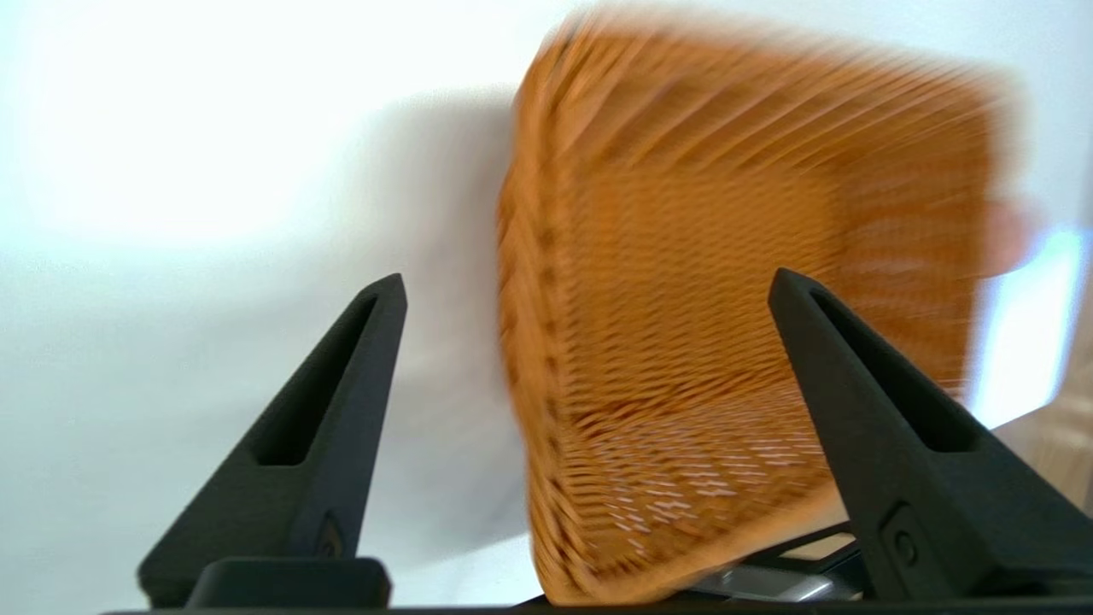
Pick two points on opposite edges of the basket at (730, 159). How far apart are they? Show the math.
Real size: about 20.8 cm
Edge pixels: (704, 572), (760, 40)
Size in the image = sqrt((760 - 704)^2 + (572 - 40)^2) = 535 px
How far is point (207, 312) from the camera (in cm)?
20.0
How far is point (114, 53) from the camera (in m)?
0.176
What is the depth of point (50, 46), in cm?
16.8
